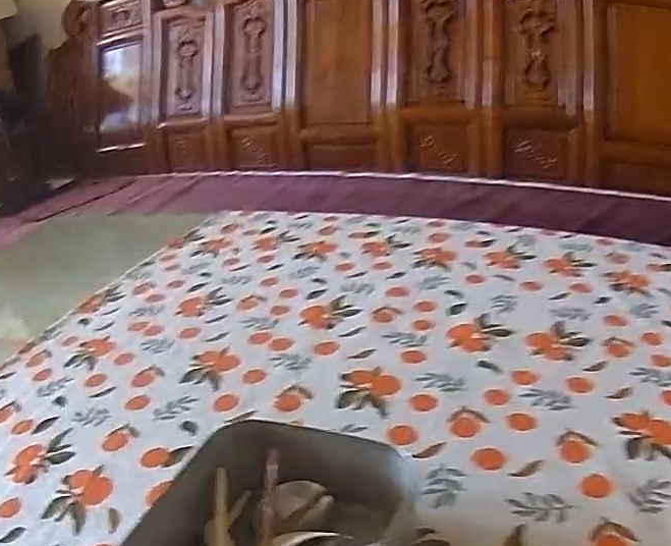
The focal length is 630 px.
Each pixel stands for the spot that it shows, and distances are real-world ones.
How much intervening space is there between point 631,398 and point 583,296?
6.67 inches

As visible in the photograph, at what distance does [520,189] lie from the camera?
1.259 metres

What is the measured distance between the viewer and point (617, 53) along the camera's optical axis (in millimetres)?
1210

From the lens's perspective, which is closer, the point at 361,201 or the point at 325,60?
the point at 361,201

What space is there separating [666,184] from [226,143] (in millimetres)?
1100

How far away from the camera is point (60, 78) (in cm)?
192.3

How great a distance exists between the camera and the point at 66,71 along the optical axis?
190.2cm

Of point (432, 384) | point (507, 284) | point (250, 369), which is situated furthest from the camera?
point (507, 284)

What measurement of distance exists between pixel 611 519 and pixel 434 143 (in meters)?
1.198

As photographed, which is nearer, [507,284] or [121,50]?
[507,284]

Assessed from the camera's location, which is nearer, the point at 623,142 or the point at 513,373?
the point at 513,373

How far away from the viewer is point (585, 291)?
1.918 feet

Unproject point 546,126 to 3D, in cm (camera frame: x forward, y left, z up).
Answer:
(131.1, -45.3, 34.0)

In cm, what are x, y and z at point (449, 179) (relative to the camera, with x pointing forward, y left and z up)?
(135.6, -24.5, 21.0)

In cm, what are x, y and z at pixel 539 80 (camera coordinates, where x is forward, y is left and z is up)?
(129.8, -43.7, 44.3)

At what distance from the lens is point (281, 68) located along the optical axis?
157.1 cm

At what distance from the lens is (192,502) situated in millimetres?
326

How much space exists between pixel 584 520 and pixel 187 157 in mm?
1600

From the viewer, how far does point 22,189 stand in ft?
6.135

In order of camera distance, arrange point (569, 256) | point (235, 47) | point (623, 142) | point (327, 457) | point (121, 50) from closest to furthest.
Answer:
point (327, 457) → point (569, 256) → point (623, 142) → point (235, 47) → point (121, 50)

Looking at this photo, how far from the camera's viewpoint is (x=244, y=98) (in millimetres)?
1629

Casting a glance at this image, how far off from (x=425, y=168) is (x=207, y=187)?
52.5cm

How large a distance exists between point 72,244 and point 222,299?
401 millimetres
